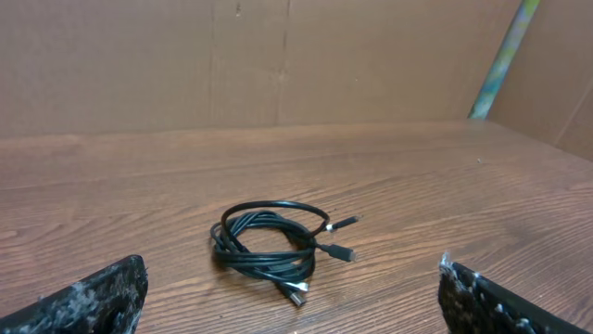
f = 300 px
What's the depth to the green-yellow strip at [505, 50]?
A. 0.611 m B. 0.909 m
B. 0.909 m
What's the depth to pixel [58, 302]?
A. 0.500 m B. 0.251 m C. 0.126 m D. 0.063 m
D. 0.063 m
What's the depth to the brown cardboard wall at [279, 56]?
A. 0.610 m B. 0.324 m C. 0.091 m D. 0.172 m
A. 0.610 m
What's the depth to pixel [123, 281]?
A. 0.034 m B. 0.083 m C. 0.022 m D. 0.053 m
B. 0.083 m
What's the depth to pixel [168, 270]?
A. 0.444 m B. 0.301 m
B. 0.301 m
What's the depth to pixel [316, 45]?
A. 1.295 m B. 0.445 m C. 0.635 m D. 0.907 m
C. 0.635 m
